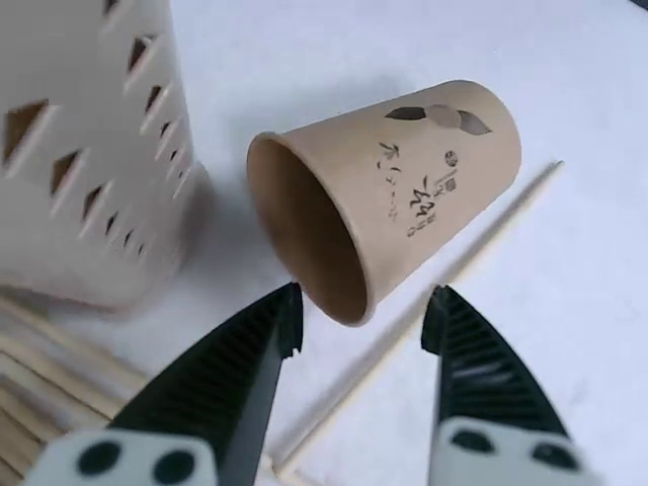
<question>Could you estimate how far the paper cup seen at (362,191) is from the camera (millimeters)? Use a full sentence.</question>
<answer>The camera sees the paper cup seen at (362,191) at a depth of 131mm.</answer>
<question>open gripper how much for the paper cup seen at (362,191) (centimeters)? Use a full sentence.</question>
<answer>The estimated width of the paper cup seen at (362,191) is 5.7cm.</answer>
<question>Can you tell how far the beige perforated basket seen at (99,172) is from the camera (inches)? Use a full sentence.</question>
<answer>The beige perforated basket seen at (99,172) is at a depth of 3.6in.</answer>
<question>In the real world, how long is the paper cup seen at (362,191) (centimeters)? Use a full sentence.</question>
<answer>Measured along its longest side, the paper cup seen at (362,191) is about 9.9cm.</answer>
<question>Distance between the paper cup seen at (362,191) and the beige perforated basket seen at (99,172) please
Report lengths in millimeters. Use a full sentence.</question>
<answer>Measured in 3D, the distance from the paper cup seen at (362,191) to the beige perforated basket seen at (99,172) is 68mm.</answer>
